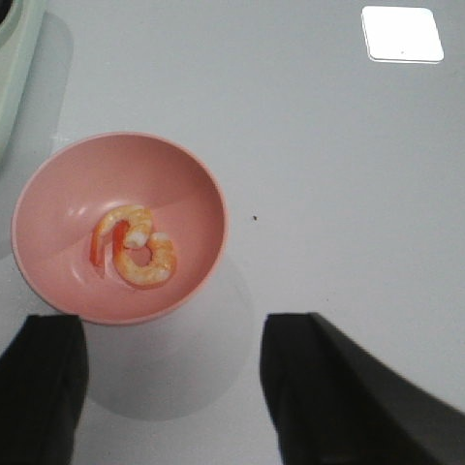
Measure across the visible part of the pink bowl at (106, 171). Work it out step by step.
True size ≈ 13.2 cm
Edges: (12, 228), (226, 228)
Size in the image = 226 − 12 = 214 px
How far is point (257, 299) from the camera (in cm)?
33.3
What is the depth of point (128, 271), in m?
0.331
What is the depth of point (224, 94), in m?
0.423
